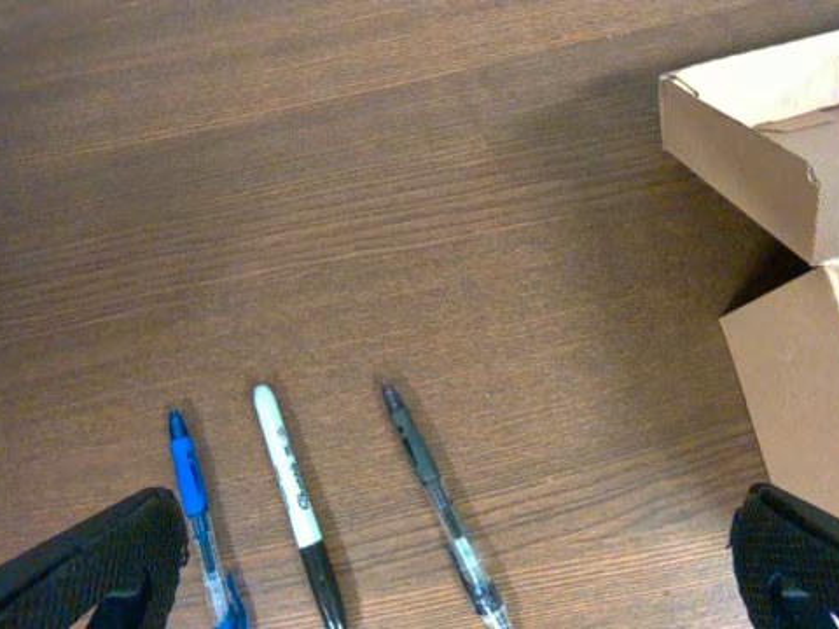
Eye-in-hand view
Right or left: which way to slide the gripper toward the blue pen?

left

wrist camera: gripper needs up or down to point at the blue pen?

down

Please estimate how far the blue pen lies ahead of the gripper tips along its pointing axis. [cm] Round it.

about 12cm

